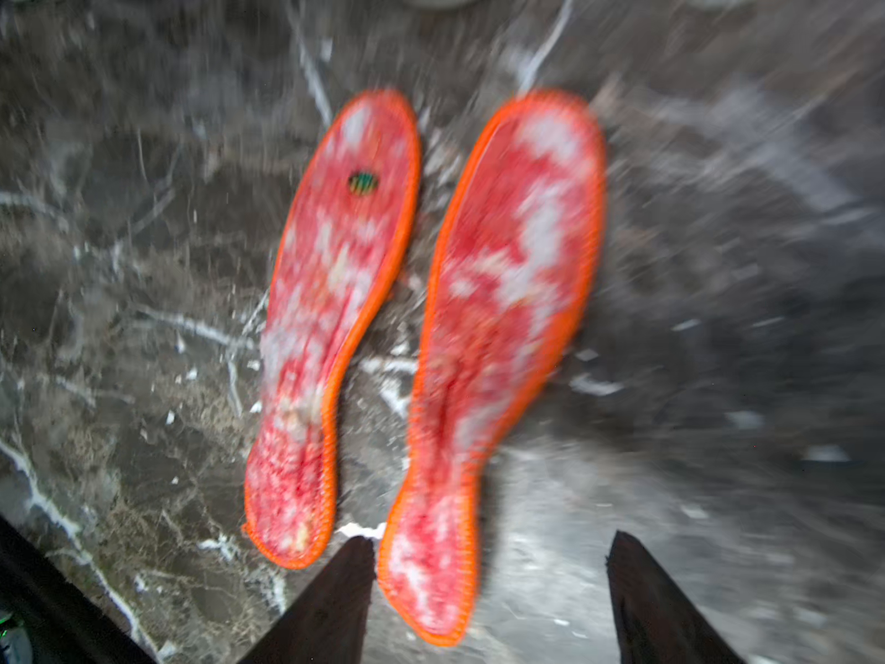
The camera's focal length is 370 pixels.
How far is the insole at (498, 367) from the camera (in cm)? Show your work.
Physical span ≈ 5.8 cm
Edge pixels: (421, 346), (545, 381)
Apparent span = √((545 − 421)² + (381 − 346)²) = 129 px
Depth = focal length × physical span ÷ apparent span = 370 × 5.8 ÷ 129 = 16.6 cm
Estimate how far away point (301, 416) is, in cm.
18.4
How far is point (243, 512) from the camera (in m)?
0.216
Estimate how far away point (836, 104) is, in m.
0.145
